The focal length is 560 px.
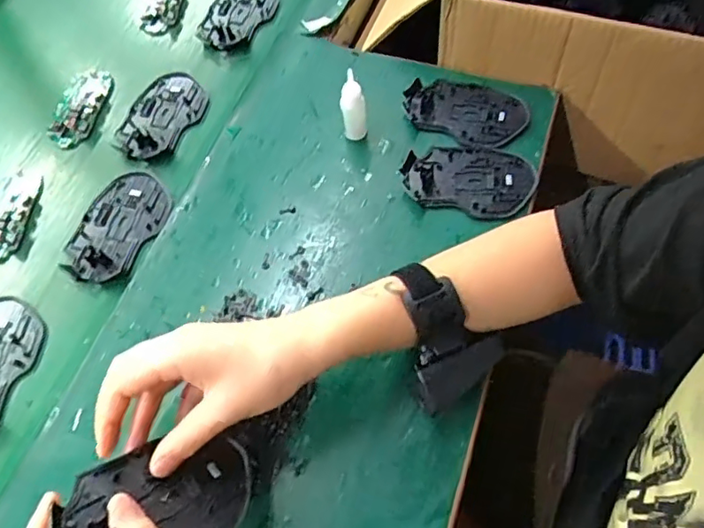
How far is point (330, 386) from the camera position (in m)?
0.424

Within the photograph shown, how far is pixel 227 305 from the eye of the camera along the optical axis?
46.3 cm

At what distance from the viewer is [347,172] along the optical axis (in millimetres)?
522

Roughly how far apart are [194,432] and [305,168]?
0.273 metres

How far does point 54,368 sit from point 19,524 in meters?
0.112

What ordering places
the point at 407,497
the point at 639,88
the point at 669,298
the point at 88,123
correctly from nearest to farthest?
1. the point at 669,298
2. the point at 407,497
3. the point at 639,88
4. the point at 88,123

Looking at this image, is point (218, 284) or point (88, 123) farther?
point (88, 123)

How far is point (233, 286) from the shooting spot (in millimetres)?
472

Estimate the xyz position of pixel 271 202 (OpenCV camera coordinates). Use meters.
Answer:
(-0.073, -0.056, 0.509)

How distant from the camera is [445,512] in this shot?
0.384 metres

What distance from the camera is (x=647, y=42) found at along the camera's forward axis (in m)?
0.478

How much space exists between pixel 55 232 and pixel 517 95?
1.486 ft

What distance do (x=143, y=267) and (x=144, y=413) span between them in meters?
0.144

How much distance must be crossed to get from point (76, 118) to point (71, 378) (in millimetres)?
275

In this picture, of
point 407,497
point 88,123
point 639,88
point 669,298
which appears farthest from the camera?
point 88,123

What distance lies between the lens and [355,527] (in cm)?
38.2

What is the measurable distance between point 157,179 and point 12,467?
0.857 feet

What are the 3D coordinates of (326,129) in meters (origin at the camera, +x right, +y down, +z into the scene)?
(-0.024, -0.131, 0.547)

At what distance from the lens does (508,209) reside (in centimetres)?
48.6

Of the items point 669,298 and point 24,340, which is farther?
point 24,340

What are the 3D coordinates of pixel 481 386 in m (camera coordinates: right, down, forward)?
(0.092, 0.086, 0.398)

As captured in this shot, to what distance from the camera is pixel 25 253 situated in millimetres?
529

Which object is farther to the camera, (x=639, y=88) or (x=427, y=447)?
(x=639, y=88)
